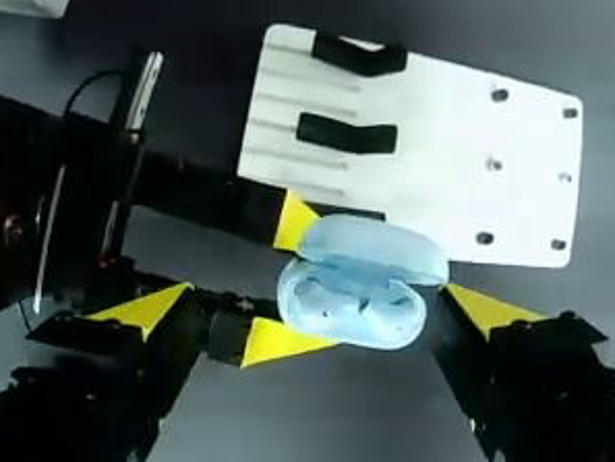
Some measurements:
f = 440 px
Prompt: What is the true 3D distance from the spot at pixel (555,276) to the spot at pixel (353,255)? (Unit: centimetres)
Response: 31 centimetres.

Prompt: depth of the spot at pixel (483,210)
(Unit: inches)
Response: 13 inches.

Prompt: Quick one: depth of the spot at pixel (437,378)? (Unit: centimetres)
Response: 35 centimetres.

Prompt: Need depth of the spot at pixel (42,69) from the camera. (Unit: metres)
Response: 0.29 metres.

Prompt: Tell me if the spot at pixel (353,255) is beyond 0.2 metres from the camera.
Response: No.

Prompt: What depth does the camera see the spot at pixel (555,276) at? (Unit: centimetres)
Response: 36 centimetres.

